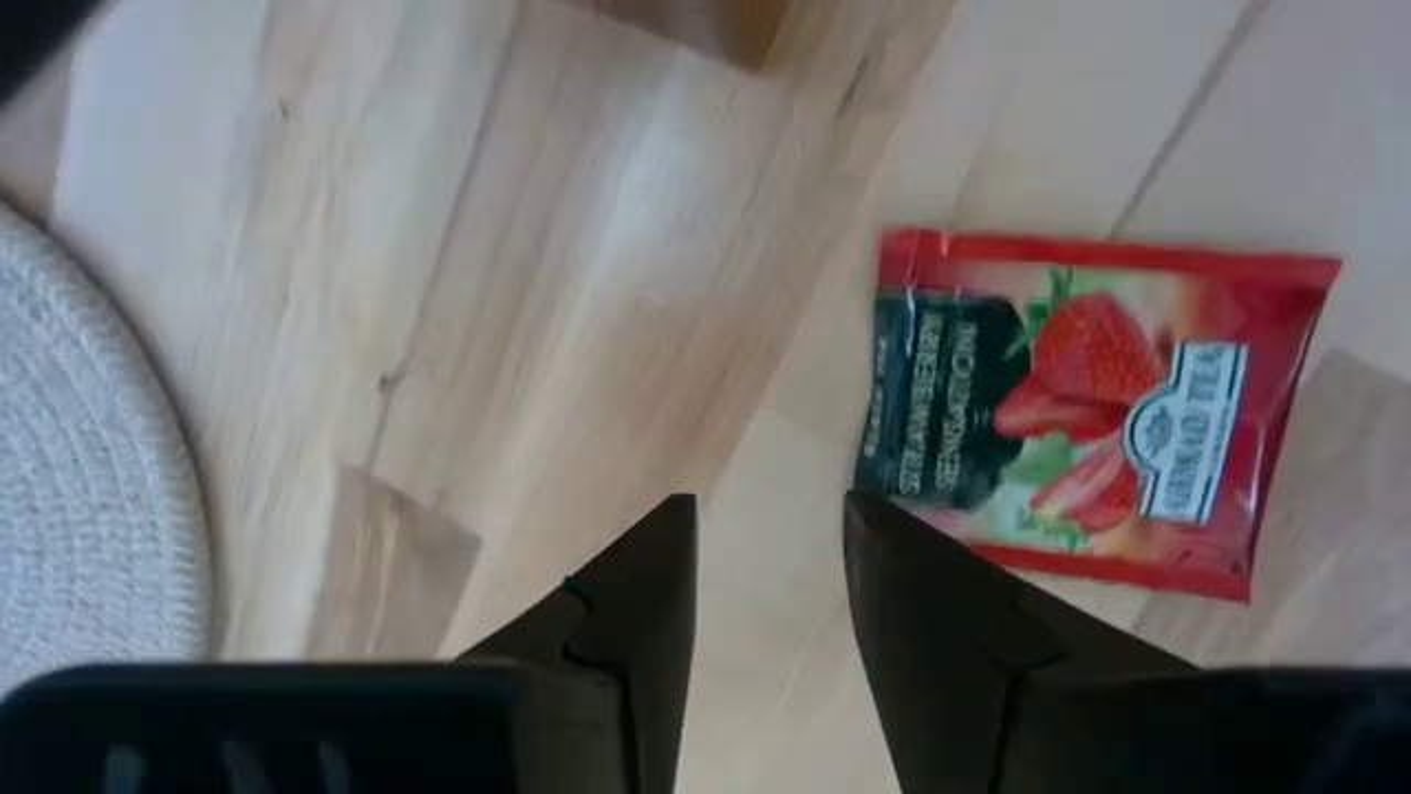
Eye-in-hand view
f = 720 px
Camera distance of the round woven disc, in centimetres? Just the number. 18.5
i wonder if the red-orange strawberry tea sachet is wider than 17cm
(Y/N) N.
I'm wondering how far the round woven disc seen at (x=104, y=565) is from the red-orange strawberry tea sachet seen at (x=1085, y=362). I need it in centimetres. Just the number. 23.9
